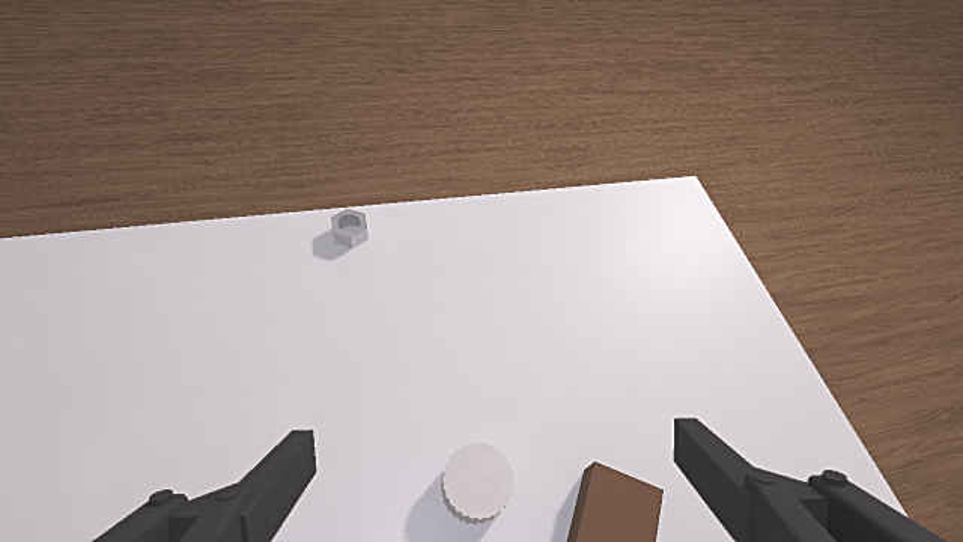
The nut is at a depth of 29.4 cm.
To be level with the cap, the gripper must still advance 5.5 cm.
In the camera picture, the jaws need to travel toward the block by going down.
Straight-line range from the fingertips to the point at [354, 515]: 9.8 cm.
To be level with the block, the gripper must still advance 5.5 cm.
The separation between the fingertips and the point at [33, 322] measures 23.9 cm.
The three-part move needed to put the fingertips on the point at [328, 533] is 6.7 cm to the left, 6.2 cm down and 4.9 cm forward.
